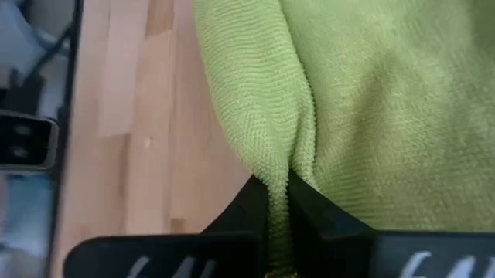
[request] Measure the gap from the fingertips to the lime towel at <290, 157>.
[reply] The lime towel at <290, 157> is 0.5 inches away.
